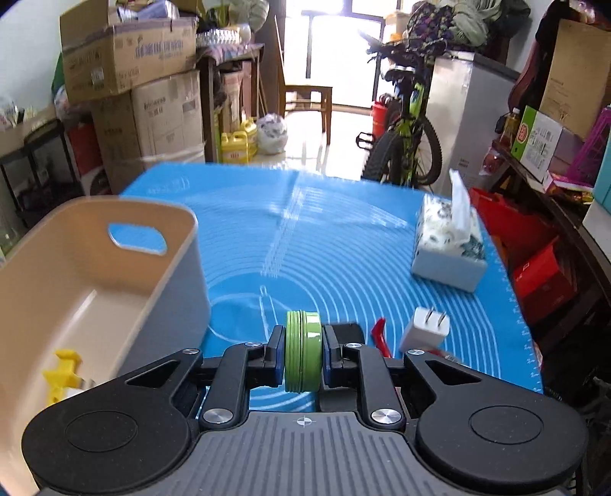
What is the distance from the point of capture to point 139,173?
2.814ft

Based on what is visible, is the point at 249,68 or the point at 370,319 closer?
the point at 370,319

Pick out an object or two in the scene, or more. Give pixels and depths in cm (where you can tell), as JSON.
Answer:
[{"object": "bin", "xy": [88, 275], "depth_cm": 27.8}, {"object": "tissue box", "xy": [449, 248], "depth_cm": 30.3}, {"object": "bicycle", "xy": [405, 141]}, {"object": "round green tin", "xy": [304, 355], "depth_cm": 11.7}, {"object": "blue mat", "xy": [306, 237], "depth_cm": 38.7}]

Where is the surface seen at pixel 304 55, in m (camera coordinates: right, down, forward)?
(-0.005, -2.203, 2.348)

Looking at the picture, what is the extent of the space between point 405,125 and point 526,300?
2.236 feet

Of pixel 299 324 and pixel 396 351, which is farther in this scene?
pixel 396 351

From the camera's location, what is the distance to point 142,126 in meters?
0.745

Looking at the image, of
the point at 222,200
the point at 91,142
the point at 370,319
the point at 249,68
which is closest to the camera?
the point at 370,319

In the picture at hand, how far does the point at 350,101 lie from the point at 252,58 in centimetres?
163.7

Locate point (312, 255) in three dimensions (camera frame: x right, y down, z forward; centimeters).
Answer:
(0.9, -1.8, 36.1)

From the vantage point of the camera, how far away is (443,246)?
306mm

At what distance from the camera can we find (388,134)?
2.156 feet

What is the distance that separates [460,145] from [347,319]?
129.7 centimetres

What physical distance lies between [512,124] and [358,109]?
2228mm

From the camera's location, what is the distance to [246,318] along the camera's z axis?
0.942 ft

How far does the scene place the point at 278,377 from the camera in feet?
0.308

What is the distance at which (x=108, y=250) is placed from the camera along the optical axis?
0.269m

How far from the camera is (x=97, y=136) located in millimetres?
771
